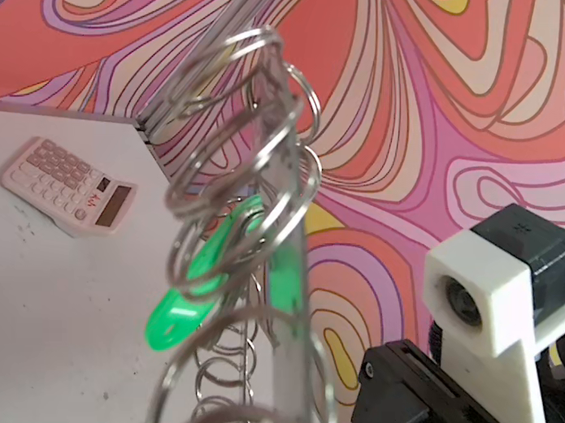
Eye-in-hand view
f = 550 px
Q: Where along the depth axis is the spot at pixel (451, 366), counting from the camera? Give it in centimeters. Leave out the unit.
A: 24.6
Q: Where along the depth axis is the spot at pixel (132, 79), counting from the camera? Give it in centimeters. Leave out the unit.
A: 90.0
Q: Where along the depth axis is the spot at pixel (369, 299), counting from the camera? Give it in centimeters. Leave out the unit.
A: 85.1
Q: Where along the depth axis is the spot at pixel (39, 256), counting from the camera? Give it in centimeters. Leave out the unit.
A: 61.9
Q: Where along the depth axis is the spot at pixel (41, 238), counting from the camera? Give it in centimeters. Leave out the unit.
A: 63.7
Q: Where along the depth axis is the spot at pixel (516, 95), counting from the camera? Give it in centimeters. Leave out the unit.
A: 73.4
